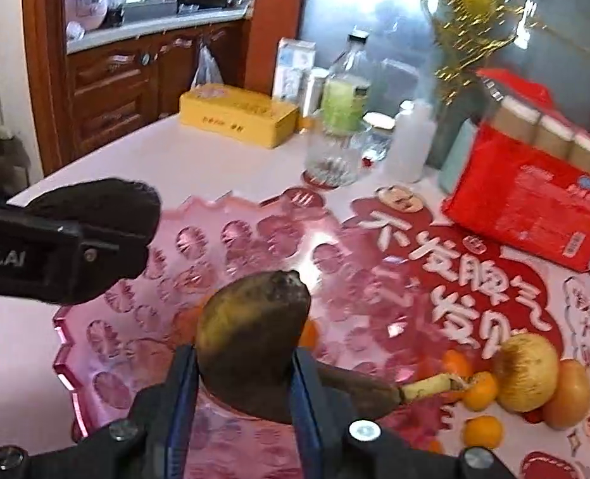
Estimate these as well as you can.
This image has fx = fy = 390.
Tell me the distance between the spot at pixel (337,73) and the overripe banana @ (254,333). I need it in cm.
It's about 57.0 cm.

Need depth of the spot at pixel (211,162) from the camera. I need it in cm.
Approximately 54.3 cm.

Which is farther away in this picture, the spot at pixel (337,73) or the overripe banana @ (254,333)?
The spot at pixel (337,73) is the more distant one.

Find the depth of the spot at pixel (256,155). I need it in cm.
Close to 58.4 cm.

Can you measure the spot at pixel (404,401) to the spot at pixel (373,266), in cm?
About 17.7 cm.

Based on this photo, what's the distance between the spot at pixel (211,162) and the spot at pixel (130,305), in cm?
Approximately 31.0 cm.

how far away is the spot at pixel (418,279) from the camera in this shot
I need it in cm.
Around 43.0 cm.

